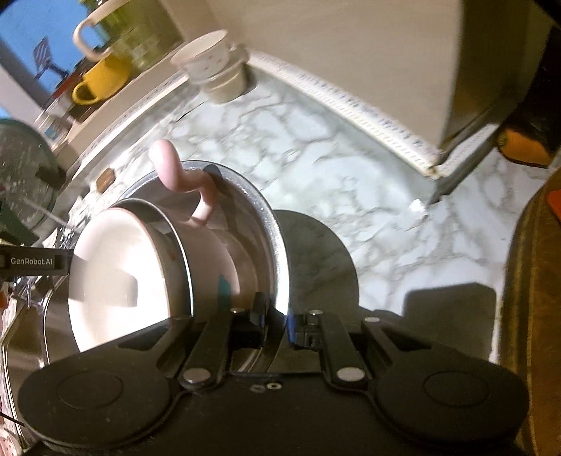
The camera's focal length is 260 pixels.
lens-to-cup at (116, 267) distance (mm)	145
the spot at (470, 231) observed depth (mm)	229
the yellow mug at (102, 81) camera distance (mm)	358
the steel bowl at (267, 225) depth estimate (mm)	143
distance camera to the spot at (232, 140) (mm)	390
